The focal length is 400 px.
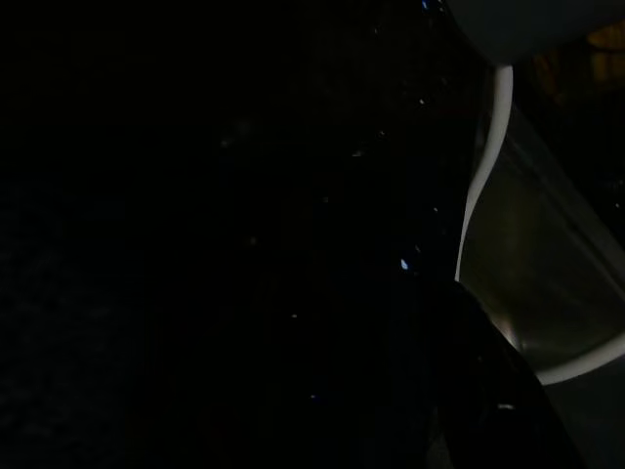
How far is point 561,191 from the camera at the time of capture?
1.199 ft

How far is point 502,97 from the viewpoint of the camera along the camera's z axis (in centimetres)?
20.2

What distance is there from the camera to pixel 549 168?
35.0 cm

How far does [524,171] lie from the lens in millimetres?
347

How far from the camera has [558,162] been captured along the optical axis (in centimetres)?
35.1

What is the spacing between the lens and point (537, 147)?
13.21 inches
